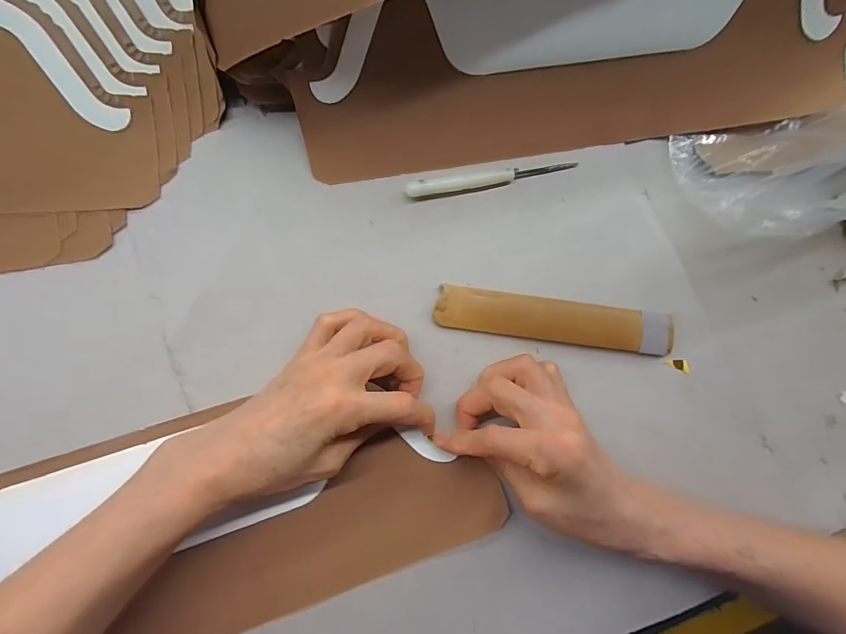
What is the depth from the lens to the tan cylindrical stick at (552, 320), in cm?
30.7
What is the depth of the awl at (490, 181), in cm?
31.6
